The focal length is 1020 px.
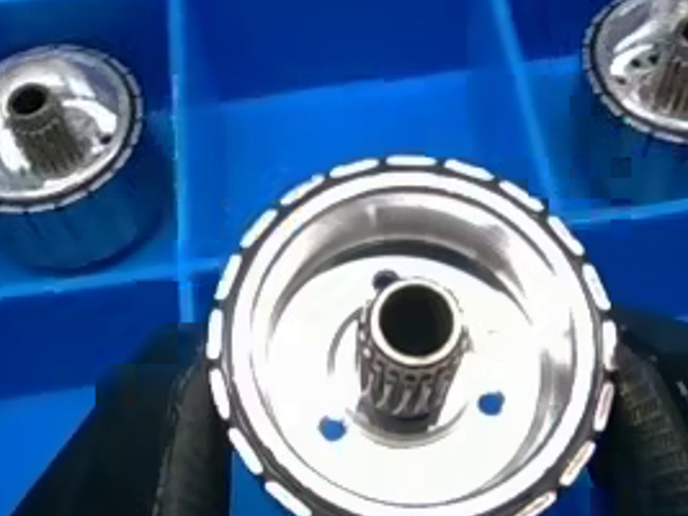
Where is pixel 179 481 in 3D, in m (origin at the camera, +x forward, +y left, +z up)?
(0.080, 0.013, -0.018)

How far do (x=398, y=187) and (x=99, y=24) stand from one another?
9.2cm

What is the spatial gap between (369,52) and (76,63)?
54 millimetres

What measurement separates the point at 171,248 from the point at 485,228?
90 millimetres

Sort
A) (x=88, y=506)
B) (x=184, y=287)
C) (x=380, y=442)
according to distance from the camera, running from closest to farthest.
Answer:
(x=88, y=506) < (x=380, y=442) < (x=184, y=287)

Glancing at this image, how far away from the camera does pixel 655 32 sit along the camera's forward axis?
0.557ft

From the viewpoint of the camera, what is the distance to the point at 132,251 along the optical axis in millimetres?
180

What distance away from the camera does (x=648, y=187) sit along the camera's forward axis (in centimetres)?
17.1

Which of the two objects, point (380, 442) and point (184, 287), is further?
point (184, 287)

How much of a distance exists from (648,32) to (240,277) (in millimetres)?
100

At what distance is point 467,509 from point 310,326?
0.079ft

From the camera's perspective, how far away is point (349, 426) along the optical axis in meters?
0.10

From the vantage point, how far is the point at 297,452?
95mm

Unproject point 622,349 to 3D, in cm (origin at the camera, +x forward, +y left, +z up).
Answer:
(9.7, -2.6, -0.9)

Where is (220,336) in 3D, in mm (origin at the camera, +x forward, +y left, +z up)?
(98, 12, -8)

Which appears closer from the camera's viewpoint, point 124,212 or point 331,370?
point 331,370

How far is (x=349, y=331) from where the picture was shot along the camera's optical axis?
0.10 metres

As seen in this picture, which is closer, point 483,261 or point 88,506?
point 88,506

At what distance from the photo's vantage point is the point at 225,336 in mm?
98

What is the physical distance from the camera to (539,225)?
0.346 feet

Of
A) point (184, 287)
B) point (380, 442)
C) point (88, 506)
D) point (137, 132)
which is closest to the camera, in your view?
point (88, 506)

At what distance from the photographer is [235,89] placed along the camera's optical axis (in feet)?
0.64
